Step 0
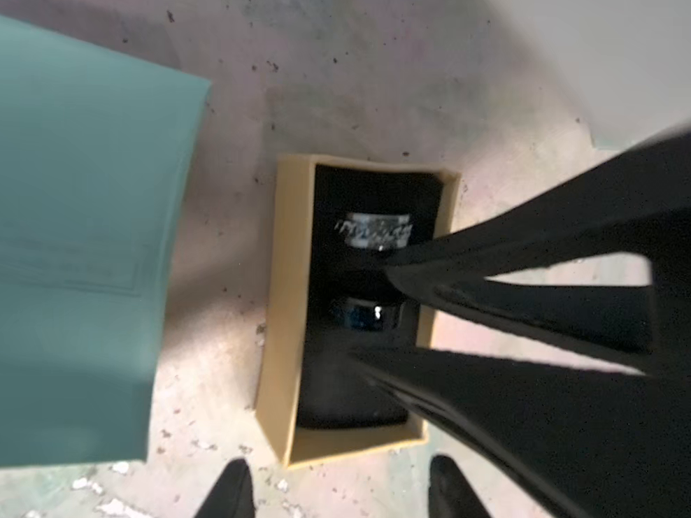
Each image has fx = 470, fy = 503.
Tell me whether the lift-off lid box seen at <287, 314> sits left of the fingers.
yes

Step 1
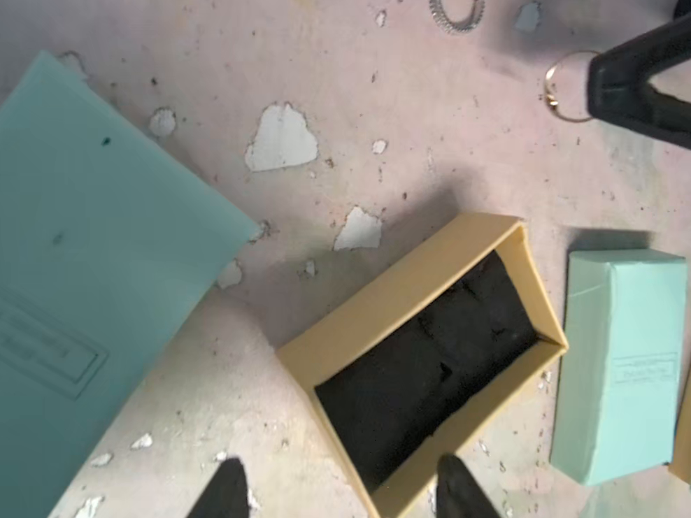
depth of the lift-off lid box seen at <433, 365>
That's 13.9 centimetres.

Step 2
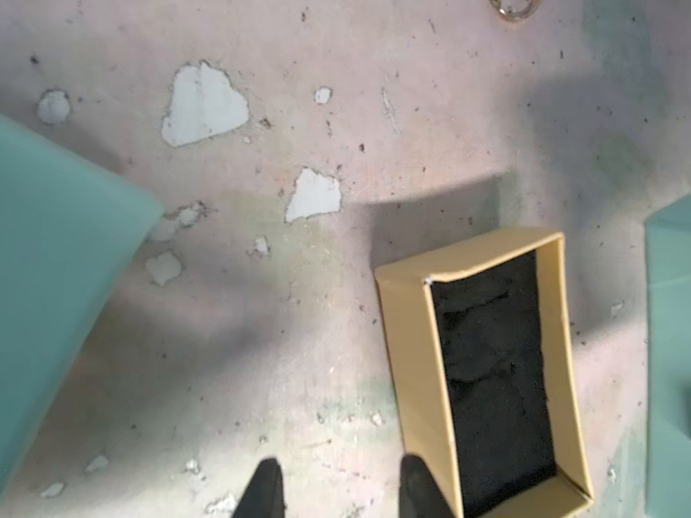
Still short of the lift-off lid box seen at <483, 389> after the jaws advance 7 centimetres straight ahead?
no

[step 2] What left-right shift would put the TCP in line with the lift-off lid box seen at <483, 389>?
4.1 centimetres right, approximately.

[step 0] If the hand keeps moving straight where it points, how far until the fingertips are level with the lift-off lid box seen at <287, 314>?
3.9 centimetres or so.

